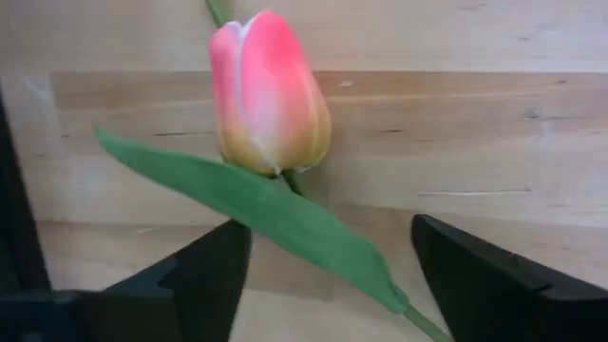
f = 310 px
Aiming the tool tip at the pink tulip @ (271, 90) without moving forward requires 0.02m left and 0.05m up.
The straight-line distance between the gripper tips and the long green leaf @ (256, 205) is 0.03m.
